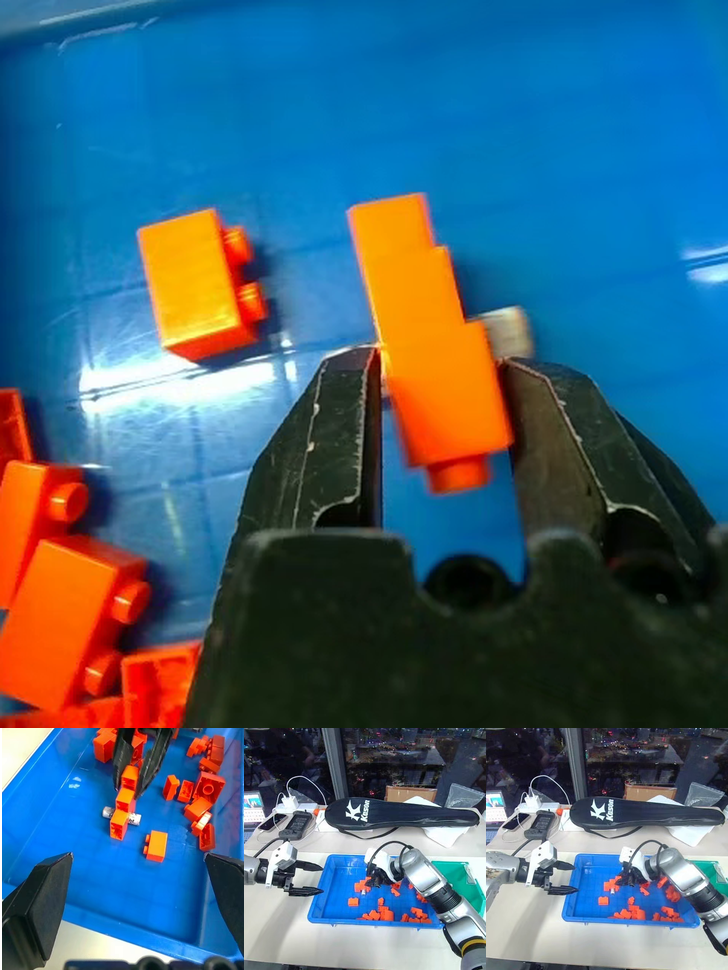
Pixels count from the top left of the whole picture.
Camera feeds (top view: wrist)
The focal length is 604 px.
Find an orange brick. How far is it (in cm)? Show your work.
Location: (427, 354)
Edges: (381, 354), (486, 330)
Span in pixels = sqrt((486 - 381)**2 + (354 - 330)**2) = 108 px
Physical span ~ 1.9 cm
Depth = focal length * physical span / span in pixels = 604 * 1.9 / 108 = 10.6 cm
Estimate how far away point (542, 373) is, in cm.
9.7
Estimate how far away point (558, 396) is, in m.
0.087
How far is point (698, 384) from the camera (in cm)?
14.2
